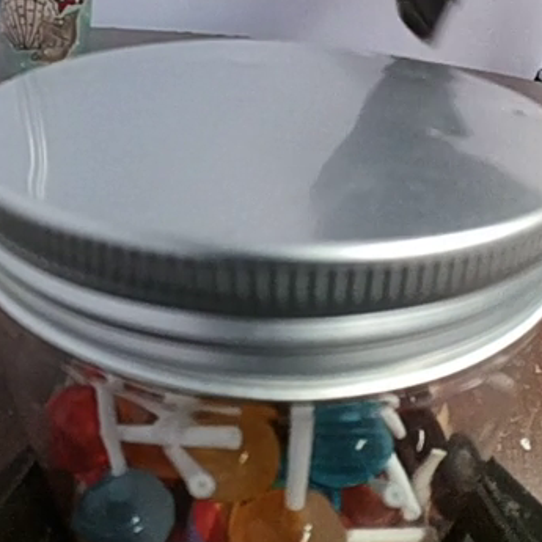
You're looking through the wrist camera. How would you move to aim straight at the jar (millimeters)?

right: 1 / up: 64

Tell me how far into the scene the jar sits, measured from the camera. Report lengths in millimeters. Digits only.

43

